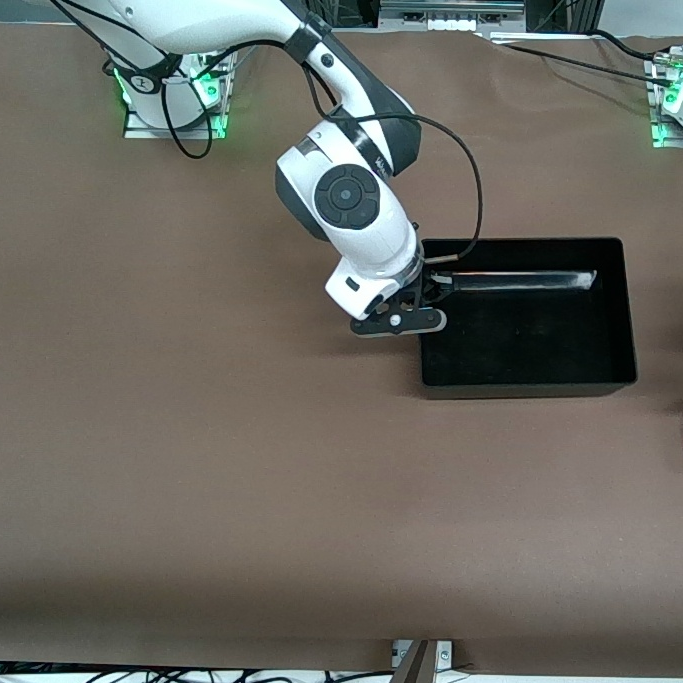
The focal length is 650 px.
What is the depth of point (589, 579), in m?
0.999
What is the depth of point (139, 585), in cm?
99.8
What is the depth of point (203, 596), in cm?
98.8
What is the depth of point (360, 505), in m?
1.037
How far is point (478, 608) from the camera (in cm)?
98.8
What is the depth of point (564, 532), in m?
1.023
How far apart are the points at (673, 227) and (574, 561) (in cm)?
62.6
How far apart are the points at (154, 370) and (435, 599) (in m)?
0.601
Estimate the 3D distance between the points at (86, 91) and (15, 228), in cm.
31.4
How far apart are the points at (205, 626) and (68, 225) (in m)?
0.759
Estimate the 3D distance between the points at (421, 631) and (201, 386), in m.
0.534
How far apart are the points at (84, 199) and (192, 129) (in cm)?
24.2
